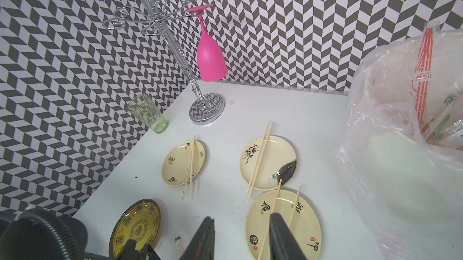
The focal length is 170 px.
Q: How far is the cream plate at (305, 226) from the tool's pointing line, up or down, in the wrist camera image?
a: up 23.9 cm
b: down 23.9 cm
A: b
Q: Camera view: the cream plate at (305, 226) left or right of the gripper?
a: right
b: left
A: a
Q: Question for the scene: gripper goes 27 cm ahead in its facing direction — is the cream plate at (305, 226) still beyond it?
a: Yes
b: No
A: b
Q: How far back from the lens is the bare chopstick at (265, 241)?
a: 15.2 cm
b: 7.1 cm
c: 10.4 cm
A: b
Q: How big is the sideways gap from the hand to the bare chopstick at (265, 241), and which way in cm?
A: right 1.4 cm
